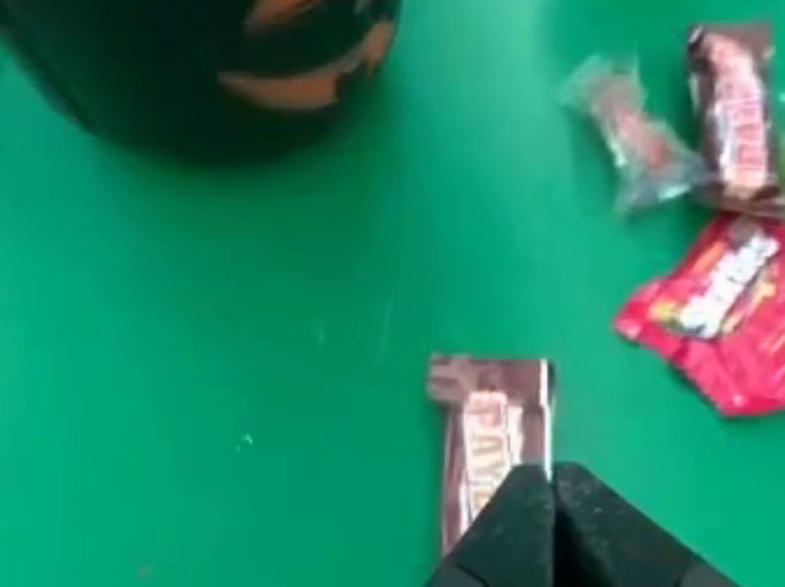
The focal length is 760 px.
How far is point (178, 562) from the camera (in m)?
0.244
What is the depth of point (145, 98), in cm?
24.5
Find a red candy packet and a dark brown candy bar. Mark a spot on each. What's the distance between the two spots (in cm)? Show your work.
Red candy packet: at (760, 313), depth ≈ 27.5 cm
Dark brown candy bar: at (497, 397), depth ≈ 26.3 cm
Difference in the image plane ≈ 10.0 cm
Depth difference = 27.5 - 26.3 = 1.2 cm
Straight-line distance = √(difference in the image plane² + depth difference²) = √(10.0² + 1.2²) = 10.1 cm
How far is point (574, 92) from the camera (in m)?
0.315
